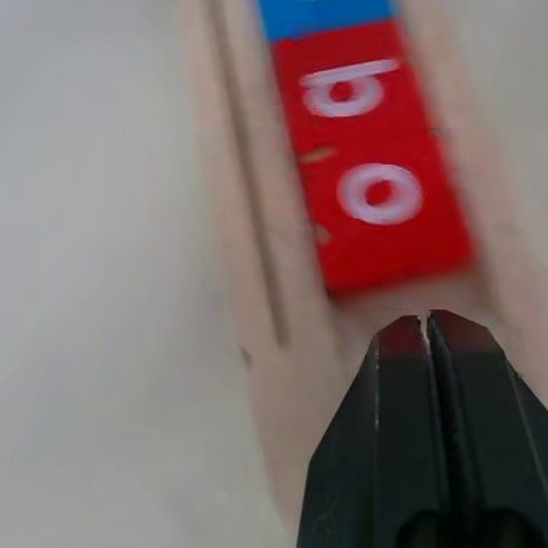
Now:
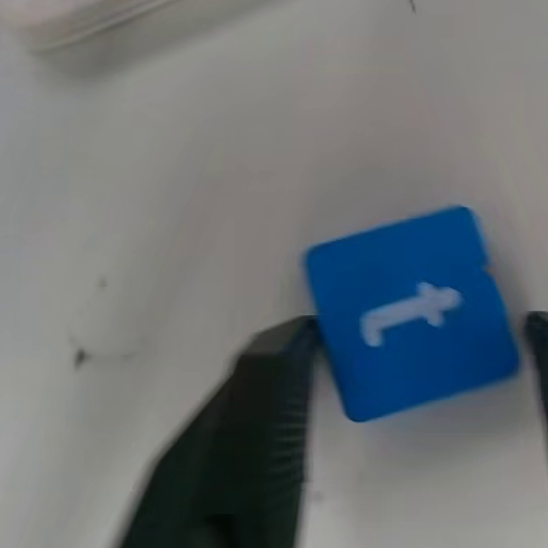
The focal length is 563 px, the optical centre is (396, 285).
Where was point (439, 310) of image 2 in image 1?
moved
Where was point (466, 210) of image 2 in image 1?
moved
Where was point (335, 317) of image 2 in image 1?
moved
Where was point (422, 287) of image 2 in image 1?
moved
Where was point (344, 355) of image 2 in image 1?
moved
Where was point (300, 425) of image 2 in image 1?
on the gripper
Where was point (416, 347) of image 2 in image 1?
moved
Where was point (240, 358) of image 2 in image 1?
on the gripper
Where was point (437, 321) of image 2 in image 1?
moved
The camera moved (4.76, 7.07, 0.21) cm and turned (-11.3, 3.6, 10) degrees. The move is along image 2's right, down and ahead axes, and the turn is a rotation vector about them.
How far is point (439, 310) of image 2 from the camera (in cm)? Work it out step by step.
Match in image 1: it moved, so can't triangulate
Depth by eye ~ 9.7 cm
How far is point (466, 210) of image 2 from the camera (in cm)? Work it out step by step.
Match in image 1: it moved, so can't triangulate
Depth by eye ~ 10.2 cm
